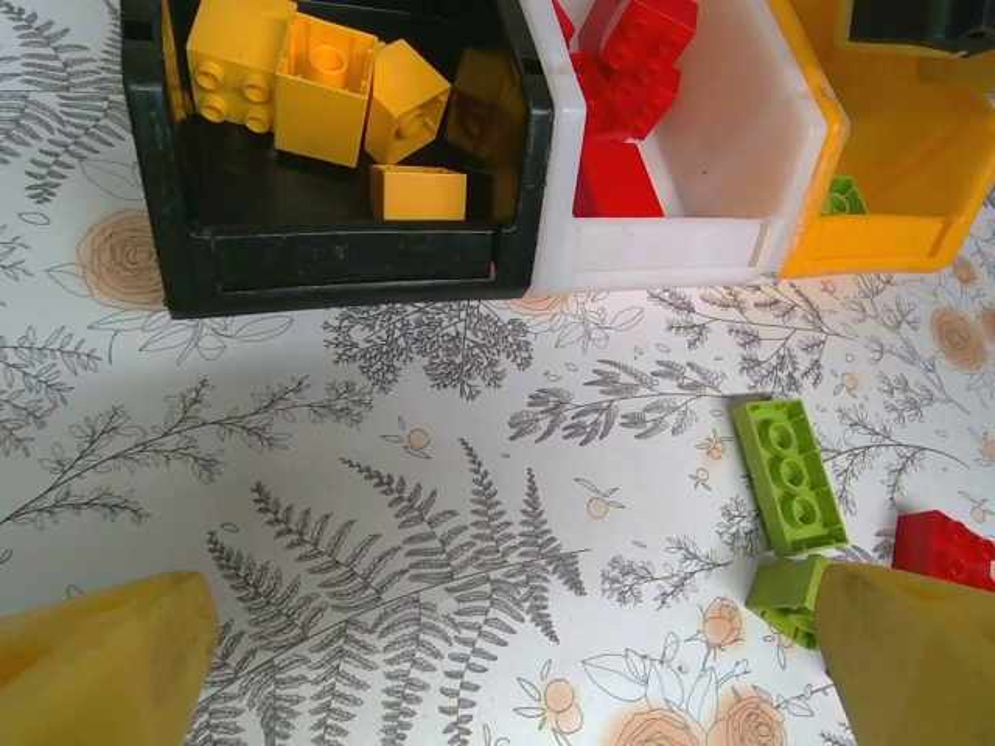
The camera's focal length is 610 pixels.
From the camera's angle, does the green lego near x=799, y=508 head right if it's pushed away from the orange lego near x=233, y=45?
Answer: yes
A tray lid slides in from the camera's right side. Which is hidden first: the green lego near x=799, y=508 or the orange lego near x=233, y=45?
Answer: the green lego
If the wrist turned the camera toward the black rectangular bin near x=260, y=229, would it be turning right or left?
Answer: left
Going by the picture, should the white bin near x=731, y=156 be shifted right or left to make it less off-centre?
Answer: left
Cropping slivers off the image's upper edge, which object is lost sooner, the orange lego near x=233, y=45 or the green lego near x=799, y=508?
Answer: the orange lego
